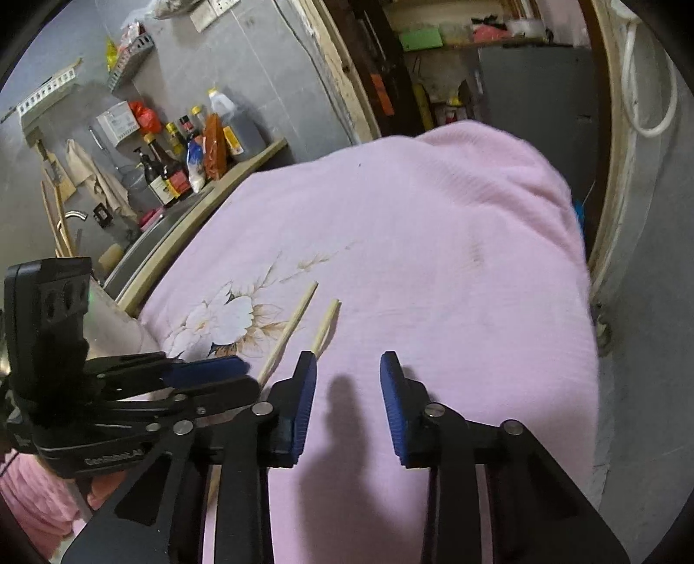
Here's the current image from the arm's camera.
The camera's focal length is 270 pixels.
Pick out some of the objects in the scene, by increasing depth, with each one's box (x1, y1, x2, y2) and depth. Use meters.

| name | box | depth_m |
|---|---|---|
| wooden chopstick | [311, 299, 340, 359] | 0.166 |
| wooden chopstick | [257, 282, 318, 389] | 0.169 |
| clear plastic jug | [208, 88, 266, 162] | 0.622 |
| orange plastic bag | [203, 113, 228, 180] | 0.639 |
| metal sink | [103, 190, 206, 301] | 0.686 |

